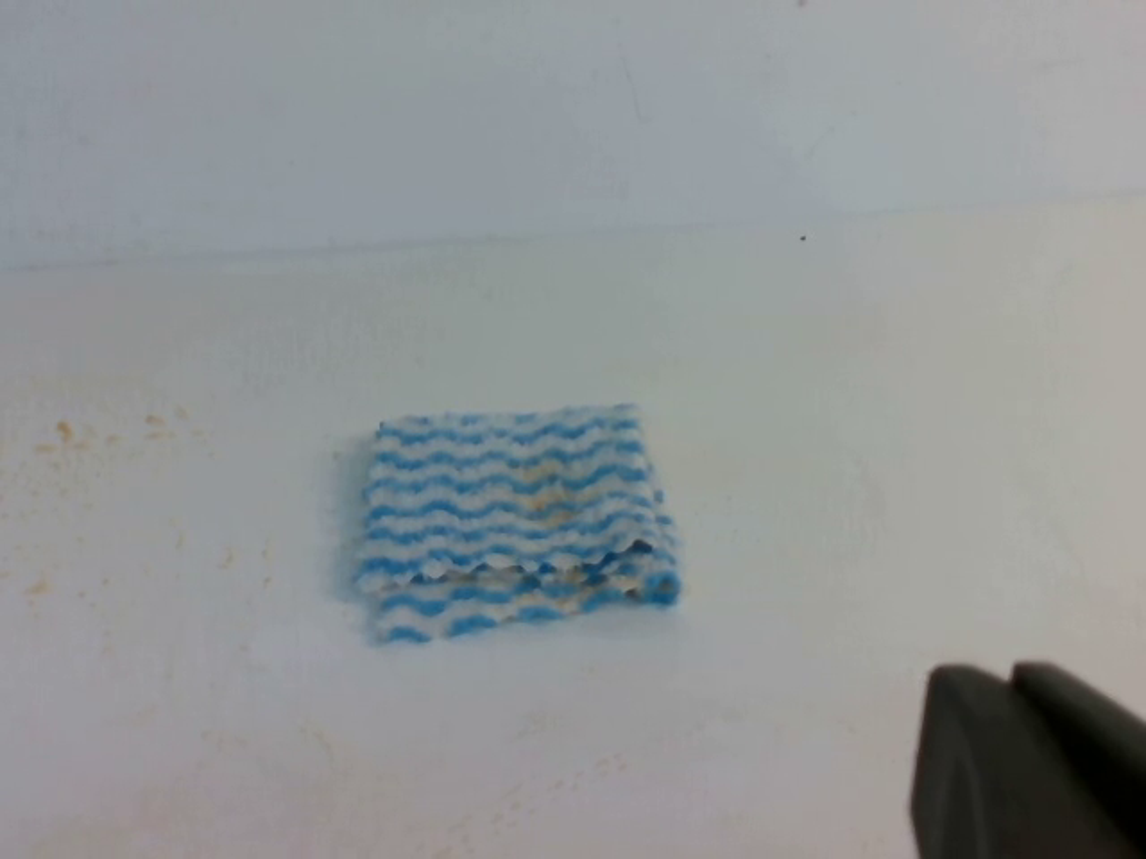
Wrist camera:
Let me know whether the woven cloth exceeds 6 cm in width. yes
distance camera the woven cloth 40 cm
